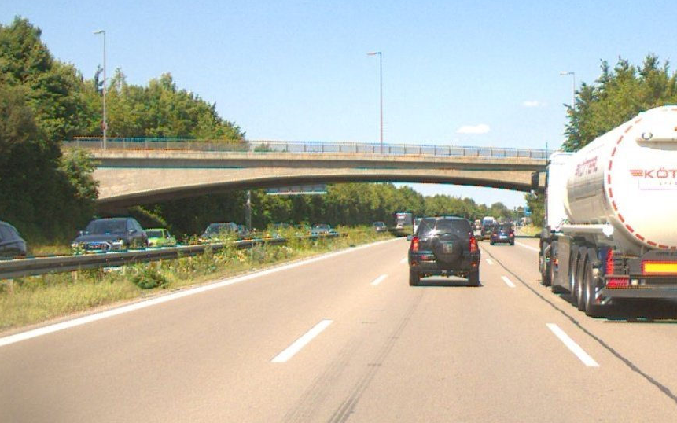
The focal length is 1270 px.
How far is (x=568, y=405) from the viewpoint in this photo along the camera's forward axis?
10.7 metres

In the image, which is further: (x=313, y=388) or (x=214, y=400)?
(x=313, y=388)

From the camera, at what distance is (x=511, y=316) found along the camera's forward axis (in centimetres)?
2088

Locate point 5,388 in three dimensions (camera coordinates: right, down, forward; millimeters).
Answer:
(-3029, 1538, 11998)

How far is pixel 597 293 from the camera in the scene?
20.9 meters

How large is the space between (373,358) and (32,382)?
390cm

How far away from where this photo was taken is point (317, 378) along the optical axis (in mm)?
12593

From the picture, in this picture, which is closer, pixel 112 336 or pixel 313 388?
pixel 313 388

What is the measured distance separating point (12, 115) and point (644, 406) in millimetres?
74999

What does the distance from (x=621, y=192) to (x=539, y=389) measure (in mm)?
8418

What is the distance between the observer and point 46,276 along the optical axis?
80.0 feet

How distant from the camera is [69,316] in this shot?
67.6ft

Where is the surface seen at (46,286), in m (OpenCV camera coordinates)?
(-5.37, 1.33, 24.25)

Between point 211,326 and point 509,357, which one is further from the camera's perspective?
point 211,326

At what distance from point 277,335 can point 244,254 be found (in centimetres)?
2797

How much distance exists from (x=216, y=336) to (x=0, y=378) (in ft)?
16.0

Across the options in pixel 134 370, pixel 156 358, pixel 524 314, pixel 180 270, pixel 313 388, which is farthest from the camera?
pixel 180 270

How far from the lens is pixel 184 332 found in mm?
17587

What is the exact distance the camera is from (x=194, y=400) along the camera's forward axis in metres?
11.1

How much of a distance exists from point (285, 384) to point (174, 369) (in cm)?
175

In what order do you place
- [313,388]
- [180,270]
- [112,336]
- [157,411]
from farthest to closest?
[180,270]
[112,336]
[313,388]
[157,411]

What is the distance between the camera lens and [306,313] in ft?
70.5

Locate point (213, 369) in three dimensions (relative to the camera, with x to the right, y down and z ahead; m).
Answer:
(-1.28, 1.55, 13.27)
